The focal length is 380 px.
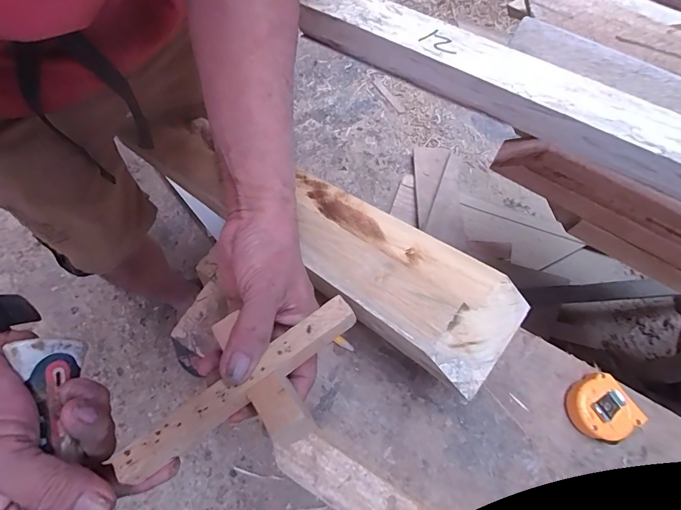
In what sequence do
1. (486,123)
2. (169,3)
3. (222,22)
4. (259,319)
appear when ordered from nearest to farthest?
(259,319), (222,22), (169,3), (486,123)

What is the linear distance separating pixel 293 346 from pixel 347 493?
20.2 cm

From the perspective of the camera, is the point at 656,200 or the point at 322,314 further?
the point at 656,200

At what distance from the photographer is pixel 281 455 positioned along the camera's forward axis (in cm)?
37.4

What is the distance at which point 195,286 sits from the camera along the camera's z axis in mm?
1084

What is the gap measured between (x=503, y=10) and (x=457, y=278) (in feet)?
5.000

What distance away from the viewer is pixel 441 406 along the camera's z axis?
0.400m

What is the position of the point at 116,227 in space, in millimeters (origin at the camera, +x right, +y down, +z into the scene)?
(-334, -41, 571)

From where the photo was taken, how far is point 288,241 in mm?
285

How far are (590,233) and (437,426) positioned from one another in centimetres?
26.3

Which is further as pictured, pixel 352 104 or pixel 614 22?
pixel 352 104

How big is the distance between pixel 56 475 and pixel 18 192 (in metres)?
0.378

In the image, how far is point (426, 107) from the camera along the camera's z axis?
132.1 cm

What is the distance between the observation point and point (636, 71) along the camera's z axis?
0.330m

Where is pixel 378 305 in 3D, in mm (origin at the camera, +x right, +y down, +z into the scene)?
(32, 43, 324)

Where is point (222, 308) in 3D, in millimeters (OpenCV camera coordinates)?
(-131, 60, 424)

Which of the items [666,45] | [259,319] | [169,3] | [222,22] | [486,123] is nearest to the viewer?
[259,319]

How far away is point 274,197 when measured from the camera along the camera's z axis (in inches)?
11.56

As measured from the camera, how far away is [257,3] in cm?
27.3

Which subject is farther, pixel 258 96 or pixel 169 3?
pixel 169 3

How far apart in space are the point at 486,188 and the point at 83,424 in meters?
1.192

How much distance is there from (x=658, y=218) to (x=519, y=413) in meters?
0.232

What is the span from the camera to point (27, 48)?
35.6 centimetres
